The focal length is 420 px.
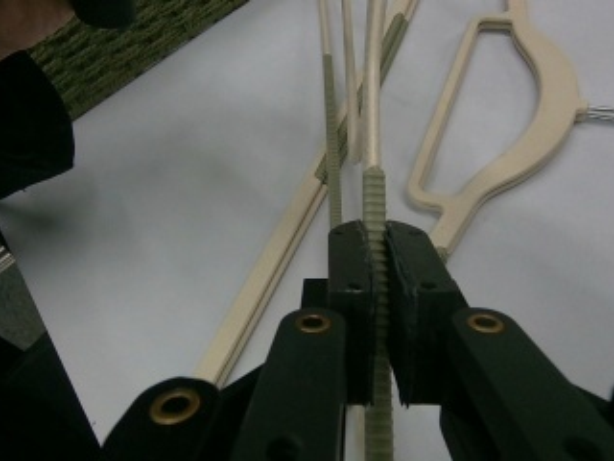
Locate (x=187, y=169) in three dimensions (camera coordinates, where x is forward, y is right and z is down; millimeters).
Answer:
(272, -76, -39)

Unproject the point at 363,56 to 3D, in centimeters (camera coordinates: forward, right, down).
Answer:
(28.4, 3.9, -11.9)

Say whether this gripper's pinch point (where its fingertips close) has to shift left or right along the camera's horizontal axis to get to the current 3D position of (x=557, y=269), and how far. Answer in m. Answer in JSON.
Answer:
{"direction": "right", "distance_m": 0.090}

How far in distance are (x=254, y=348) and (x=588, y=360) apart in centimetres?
13.7

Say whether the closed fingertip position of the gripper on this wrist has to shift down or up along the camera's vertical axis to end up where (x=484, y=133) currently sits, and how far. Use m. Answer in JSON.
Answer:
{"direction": "up", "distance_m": 0.060}

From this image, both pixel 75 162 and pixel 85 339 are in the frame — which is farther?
pixel 75 162

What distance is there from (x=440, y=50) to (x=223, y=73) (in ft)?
0.522

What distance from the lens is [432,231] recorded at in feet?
0.633

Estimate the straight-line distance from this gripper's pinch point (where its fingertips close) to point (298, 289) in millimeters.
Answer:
95

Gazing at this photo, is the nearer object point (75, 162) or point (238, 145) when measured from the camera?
point (238, 145)

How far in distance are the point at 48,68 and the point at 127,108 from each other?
5.5 centimetres

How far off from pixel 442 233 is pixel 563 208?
5.8 cm

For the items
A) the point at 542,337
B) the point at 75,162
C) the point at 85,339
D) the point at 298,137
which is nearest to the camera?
the point at 542,337

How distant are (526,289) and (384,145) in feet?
0.363

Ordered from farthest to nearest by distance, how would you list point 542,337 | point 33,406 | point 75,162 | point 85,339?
point 33,406 > point 75,162 > point 85,339 > point 542,337

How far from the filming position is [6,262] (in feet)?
4.118

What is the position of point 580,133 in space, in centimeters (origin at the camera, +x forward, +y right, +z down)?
(20.5, 14.2, -5.0)

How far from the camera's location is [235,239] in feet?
0.755

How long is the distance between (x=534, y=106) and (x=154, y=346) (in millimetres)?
236

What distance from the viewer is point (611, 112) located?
0.665 feet

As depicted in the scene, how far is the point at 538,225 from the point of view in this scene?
185mm

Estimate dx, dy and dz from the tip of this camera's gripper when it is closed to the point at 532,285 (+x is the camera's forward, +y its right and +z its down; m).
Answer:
(0.060, 0.079, 0.017)

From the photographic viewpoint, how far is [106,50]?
325 millimetres

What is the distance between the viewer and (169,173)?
27.5 centimetres

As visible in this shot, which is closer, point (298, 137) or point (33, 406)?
point (298, 137)

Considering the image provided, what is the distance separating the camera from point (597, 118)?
20.6cm

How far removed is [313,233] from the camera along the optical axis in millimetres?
217
